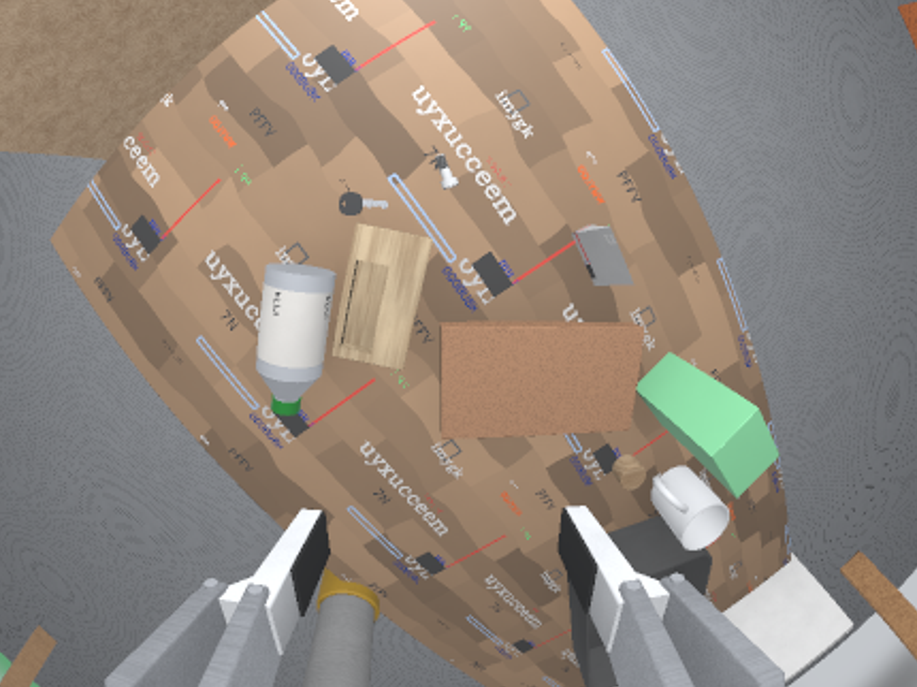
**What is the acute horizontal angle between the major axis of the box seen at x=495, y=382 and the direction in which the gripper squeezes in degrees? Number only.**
1

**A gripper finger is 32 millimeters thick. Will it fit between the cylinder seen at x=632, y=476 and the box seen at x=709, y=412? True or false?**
True

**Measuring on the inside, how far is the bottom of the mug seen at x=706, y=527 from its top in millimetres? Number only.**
82

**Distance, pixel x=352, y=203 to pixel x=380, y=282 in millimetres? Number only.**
81

